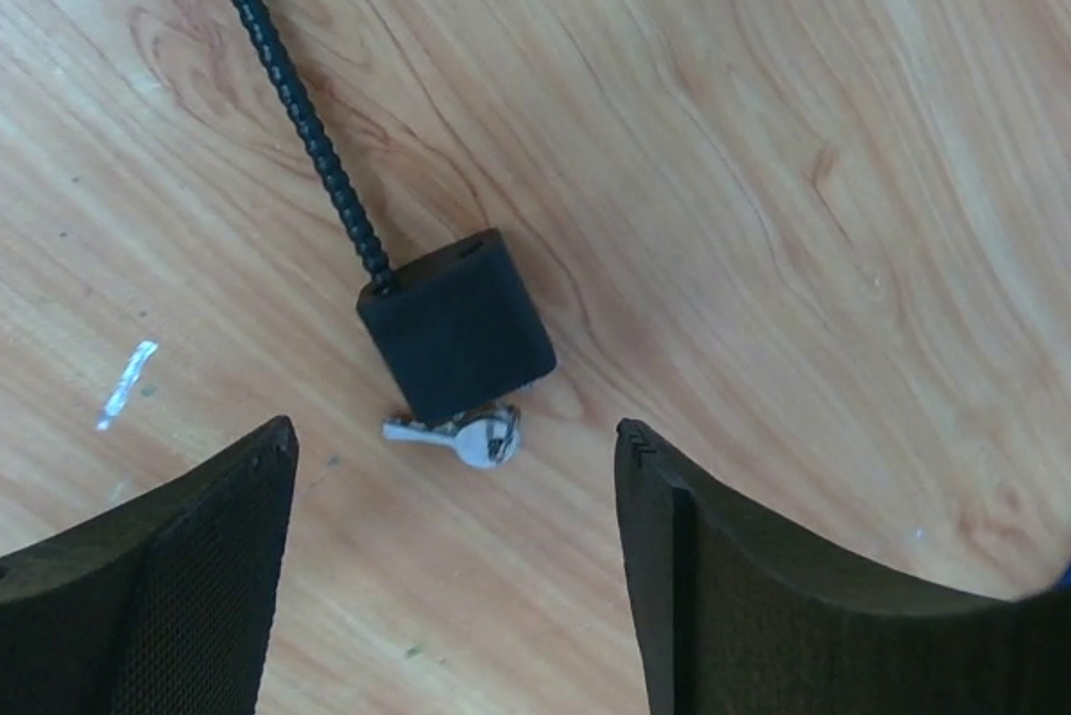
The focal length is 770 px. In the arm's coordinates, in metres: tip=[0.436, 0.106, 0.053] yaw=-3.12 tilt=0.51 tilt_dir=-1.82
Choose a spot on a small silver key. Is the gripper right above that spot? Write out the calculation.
Small silver key: pixel (482, 434)
Spot straight below the gripper: (449, 397)
Gap right in the picture ~ 0.010 m
Gap up in the picture ~ -0.019 m
Picture right, in the arm's axes = (cos(yaw), sin(yaw)) = (cos(-3.12), sin(-3.12)) = (-1.000, -0.022)
Picture up, in the arm's axes = (-sin(yaw), cos(yaw)) = (0.022, -1.000)
Move = gap right * picture right + gap up * picture up = 0.010 * (-1.000, -0.022) + (-0.019) * (0.022, -1.000) = (-0.010, 0.019) m
Goal = tip + move = (0.436, 0.106) + (-0.010, 0.019) = (0.426, 0.125) m
Distance to move = sqrt((-0.010)**2 + 0.019**2) = 0.021 m
Lined up (within 0.02 m)? 0.021 >= 0.02, so no
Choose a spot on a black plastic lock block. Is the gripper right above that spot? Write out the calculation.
Black plastic lock block: pixel (455, 330)
Spot straight below the gripper: (449, 397)
Gap right in the picture ~ 0.001 m
Gap up in the picture ~ 0.015 m
Picture right, in the arm's axes = (cos(yaw), sin(yaw)) = (cos(-3.12), sin(-3.12)) = (-1.000, -0.022)
Picture up, in the arm's axes = (-sin(yaw), cos(yaw)) = (0.022, -1.000)
Move = gap right * picture right + gap up * picture up = 0.001 * (-1.000, -0.022) + 0.015 * (0.022, -1.000) = (-0.001, -0.015) m
Goal = tip + move = (0.436, 0.106) + (-0.001, -0.015) = (0.435, 0.091) m
Distance to move = sqrt((-0.001)**2 + (-0.015)**2) = 0.015 m
Lined up (within 0.02 m)? 0.015 < 0.02, so yes
